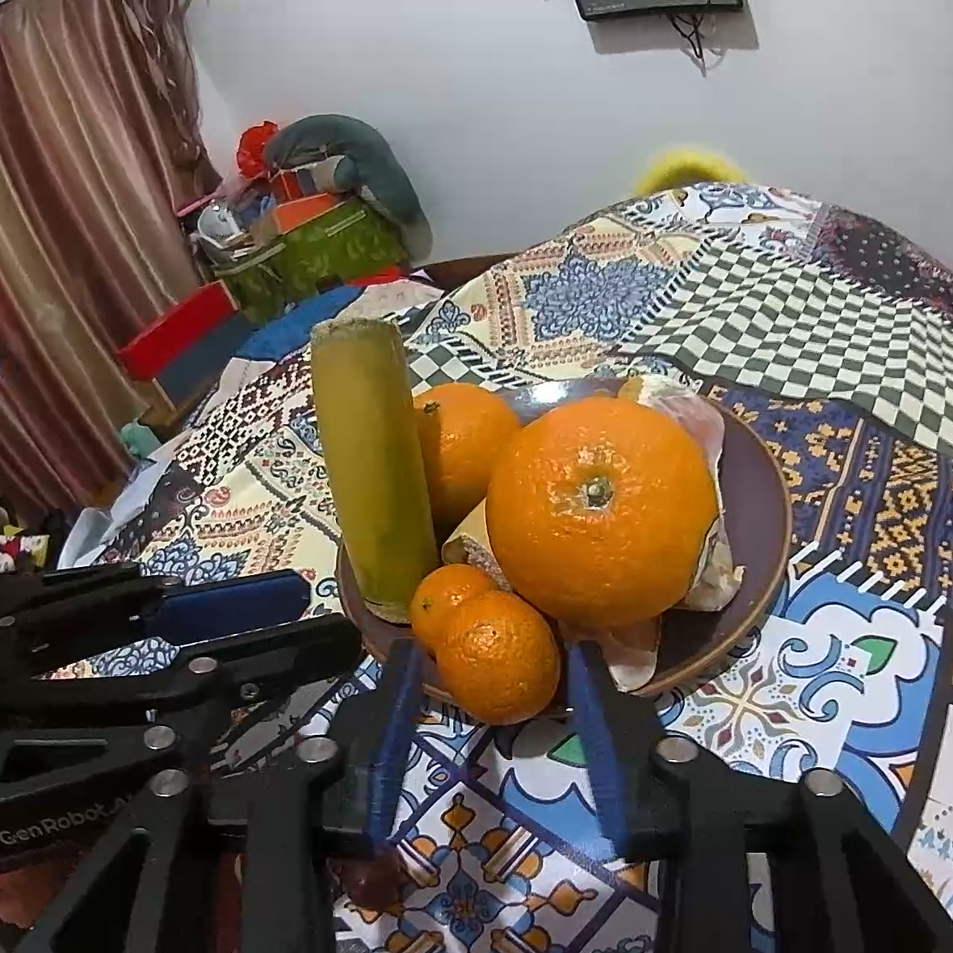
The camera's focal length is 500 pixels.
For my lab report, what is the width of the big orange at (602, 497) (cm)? 5.6 centimeters
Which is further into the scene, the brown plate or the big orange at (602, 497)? the brown plate
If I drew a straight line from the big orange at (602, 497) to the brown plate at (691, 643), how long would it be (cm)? 6.4 centimeters
